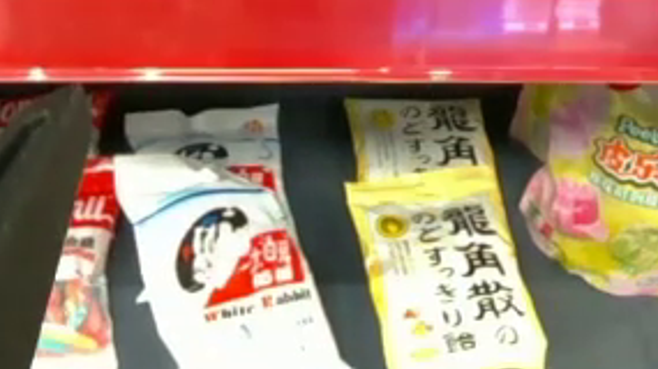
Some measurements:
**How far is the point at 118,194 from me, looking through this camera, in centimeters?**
56.9cm

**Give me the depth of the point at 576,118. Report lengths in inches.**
22.5in

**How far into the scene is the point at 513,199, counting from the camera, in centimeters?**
68.2cm

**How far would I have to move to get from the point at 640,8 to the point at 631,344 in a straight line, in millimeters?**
433mm

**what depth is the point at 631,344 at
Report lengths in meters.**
0.615m

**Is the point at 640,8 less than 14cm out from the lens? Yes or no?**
no

